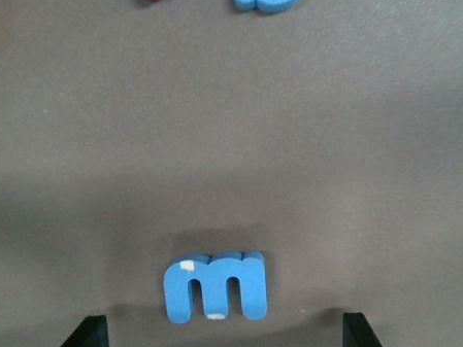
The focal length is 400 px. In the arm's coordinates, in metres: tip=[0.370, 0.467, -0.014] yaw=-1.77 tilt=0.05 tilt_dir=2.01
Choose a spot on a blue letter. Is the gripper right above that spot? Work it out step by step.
Blue letter: at (211, 272)
Spot straight below the gripper: (225, 321)
Gap right in the image ≈ -0.003 m
Gap up in the image ≈ 0.028 m
Image right, in the arm's axes = (cos(yaw), sin(yaw)) = (cos(-1.77), sin(-1.77)) = (-0.198, -0.980)
Image up, in the arm's axes = (-sin(yaw), cos(yaw)) = (0.980, -0.198)
Move = gap right × image right + gap up × image up = -0.003 × (-0.198, -0.980) + 0.028 × (0.980, -0.198) = (0.028, -0.003) m
Goal = tip + move = (0.370, 0.467) + (0.028, -0.003) = (0.398, 0.464) m
Length of the move = √(0.028² + (-0.003)²) = 0.028 m
Lined up (within 0.02 m)? 0.028 ≥ 0.02, so no
